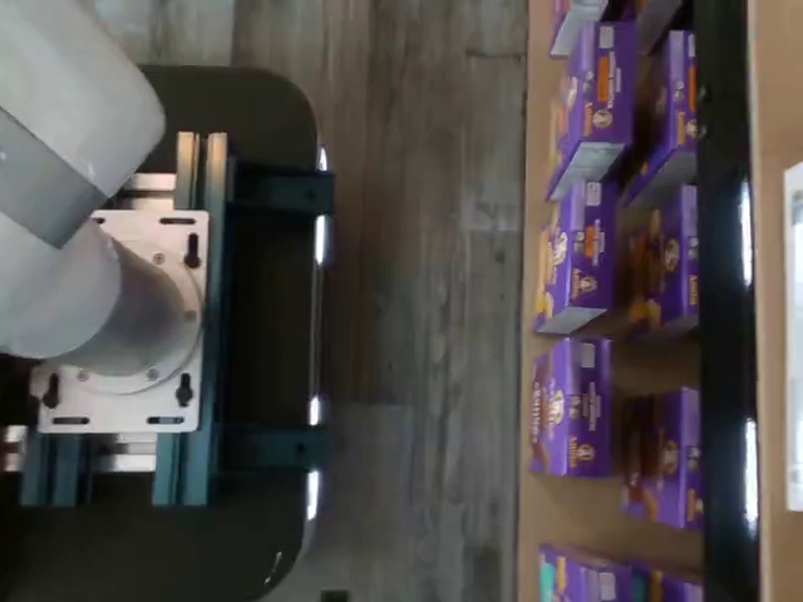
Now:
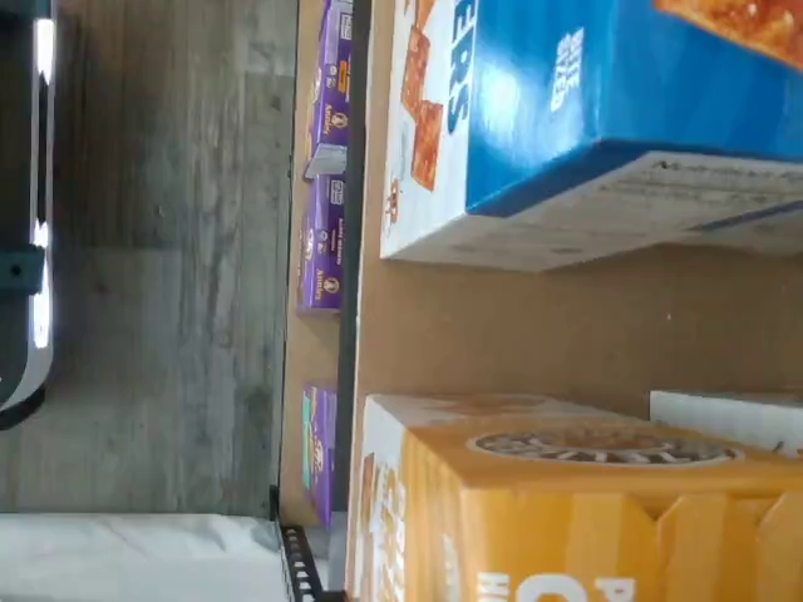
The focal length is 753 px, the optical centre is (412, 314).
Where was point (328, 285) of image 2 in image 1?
[581, 452]
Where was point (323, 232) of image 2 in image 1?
[574, 397]
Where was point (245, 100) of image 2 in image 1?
[471, 258]
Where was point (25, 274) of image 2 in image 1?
[309, 452]
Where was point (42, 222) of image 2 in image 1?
[314, 396]
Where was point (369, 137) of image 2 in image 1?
[762, 376]
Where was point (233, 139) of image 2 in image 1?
[460, 295]
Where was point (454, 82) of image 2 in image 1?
out of view
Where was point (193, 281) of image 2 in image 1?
[424, 435]
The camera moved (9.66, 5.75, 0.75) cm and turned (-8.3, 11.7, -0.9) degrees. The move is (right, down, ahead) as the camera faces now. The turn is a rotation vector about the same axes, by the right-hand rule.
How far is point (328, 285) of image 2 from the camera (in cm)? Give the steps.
Match in image 1: (581, 452)
Lens distortion: small
Without the rotation = (581, 452) rotated by (8.3, -11.7, 0.9) degrees = (422, 340)
Parallax in x = 422 - 328 = 94 px
Pixels from centre = 422 - 412 = 10 px
Depth = (focal length * move right - pixels from centre * move ahead) / parallax = (753 * 9.66 - 10 * 0.75) / 94 = (7273.98 - 7.5) / 94 = 7266.48 / 94 = 77.3 cm
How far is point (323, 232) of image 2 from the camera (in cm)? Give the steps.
Match in image 1: (574, 397)
Lens distortion: small
Without the rotation = (574, 397) rotated by (8.3, -11.7, 0.9) degrees = (417, 288)
Parallax in x = 417 - 323 = 94 px
Pixels from centre = 417 - 412 = 5 px
Depth = (focal length * move right - pixels from centre * move ahead) / parallax = (753 * 9.66 - 5 * 0.75) / 94 = (7273.98 - 3.75) / 94 = 7270.23 / 94 = 77.3 cm
